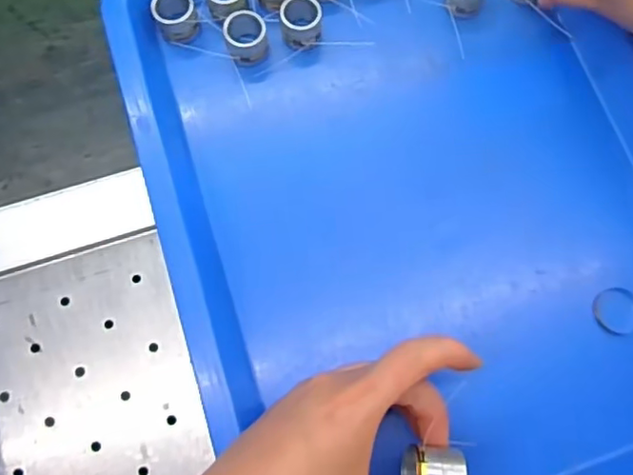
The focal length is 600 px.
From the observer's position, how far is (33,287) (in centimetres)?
33.9

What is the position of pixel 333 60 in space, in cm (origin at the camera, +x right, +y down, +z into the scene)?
(1.2, -11.3, 37.3)

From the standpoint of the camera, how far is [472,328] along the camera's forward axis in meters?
0.33

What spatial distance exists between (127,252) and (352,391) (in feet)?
0.54

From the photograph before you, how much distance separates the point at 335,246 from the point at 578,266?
0.462 ft

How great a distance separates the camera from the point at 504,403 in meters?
0.32

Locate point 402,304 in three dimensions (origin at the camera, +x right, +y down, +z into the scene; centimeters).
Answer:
(4.9, 3.7, 33.6)

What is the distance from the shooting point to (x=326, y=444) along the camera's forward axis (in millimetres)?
239

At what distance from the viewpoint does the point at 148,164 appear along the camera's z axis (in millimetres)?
319

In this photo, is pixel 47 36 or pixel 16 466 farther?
pixel 47 36

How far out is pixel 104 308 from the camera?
13.25 inches

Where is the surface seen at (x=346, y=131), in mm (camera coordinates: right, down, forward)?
(20, -65, 359)

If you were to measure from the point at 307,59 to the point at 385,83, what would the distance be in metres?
0.05

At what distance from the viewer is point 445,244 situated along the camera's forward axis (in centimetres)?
34.3

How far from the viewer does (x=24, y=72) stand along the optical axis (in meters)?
0.38

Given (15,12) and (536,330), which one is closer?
(536,330)

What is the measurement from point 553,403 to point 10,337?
0.29 m

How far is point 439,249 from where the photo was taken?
1.126 ft

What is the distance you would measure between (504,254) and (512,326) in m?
0.04

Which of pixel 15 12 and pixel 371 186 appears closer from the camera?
pixel 371 186

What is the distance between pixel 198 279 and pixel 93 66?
0.17 m
